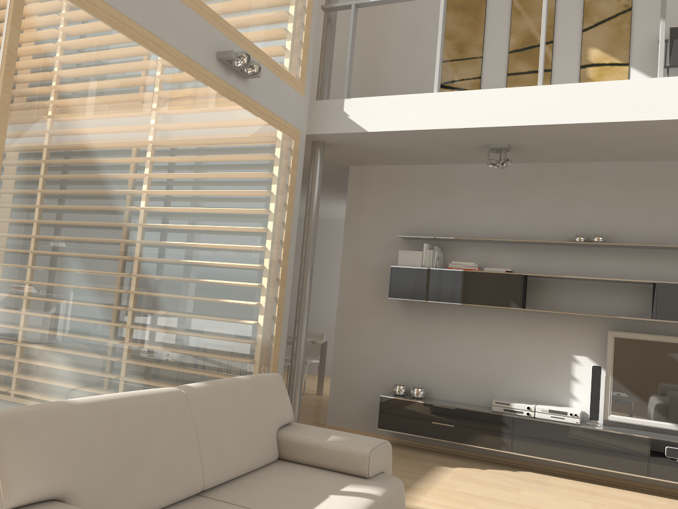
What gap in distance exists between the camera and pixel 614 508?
13.7ft

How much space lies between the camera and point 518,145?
16.0 feet

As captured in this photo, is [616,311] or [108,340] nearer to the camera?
[108,340]

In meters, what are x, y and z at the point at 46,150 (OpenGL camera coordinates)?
(-1.38, 0.49, -2.76)

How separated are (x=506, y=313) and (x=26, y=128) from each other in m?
4.12

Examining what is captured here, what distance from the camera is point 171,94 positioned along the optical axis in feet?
11.6

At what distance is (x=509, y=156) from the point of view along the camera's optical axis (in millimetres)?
5245

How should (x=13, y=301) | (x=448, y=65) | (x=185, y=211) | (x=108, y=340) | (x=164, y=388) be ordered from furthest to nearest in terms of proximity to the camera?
(x=448, y=65) → (x=185, y=211) → (x=108, y=340) → (x=13, y=301) → (x=164, y=388)

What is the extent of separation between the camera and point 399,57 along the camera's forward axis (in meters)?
6.05

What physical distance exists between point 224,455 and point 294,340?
8.42 ft

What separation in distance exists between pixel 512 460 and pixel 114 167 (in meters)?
4.08

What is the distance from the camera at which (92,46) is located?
298 centimetres

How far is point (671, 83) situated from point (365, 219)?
116 inches

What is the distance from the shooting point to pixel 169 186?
355 centimetres

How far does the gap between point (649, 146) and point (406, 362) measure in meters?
2.80

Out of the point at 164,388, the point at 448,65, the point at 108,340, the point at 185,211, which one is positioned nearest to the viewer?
the point at 164,388

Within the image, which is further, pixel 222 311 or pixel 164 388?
pixel 222 311

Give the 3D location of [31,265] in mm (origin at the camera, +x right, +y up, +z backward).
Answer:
(-1425, -51, -2721)

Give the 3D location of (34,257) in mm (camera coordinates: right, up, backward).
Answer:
(-1417, -14, -2735)

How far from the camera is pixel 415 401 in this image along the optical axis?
527cm

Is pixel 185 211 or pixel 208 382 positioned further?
pixel 185 211

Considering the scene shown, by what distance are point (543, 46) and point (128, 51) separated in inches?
118

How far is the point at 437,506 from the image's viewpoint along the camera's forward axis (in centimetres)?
386
